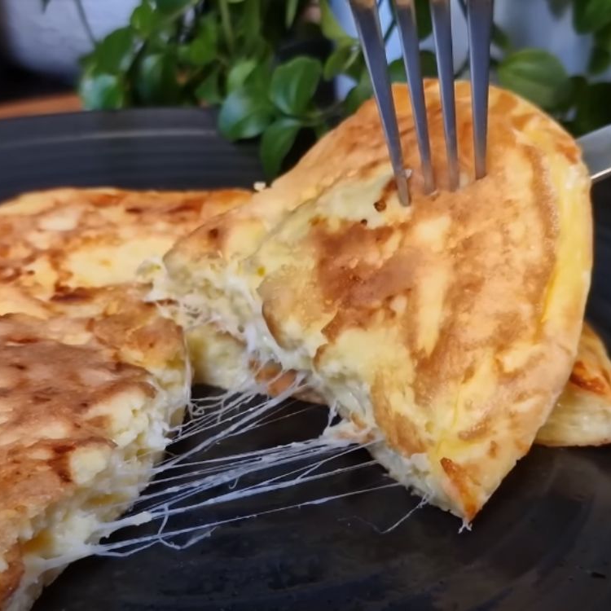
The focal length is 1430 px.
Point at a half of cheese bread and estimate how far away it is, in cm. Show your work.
Position in the image: (415, 288)
Edge pixels: (180, 241), (579, 331)
Size in the image = √((579 − 180)² + (331 − 241)²) = 409 px
Real size ≈ 8.9 cm
Distance from the camera = focal length × real size ÷ size in the image = 1430 × 8.9 ÷ 409 = 31.1 cm
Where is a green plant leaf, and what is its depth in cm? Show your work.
Position in the image: (535, 77)
Edge pixels: (503, 59), (567, 94)
Size in the image = √((567 − 503)² + (94 − 59)²) = 73 px
Real size ≈ 1.9 cm
Distance from the camera = focal length × real size ÷ size in the image = 1430 × 1.9 ÷ 73 = 37.2 cm
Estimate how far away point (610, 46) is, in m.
0.374
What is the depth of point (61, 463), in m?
0.289
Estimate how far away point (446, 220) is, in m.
0.313
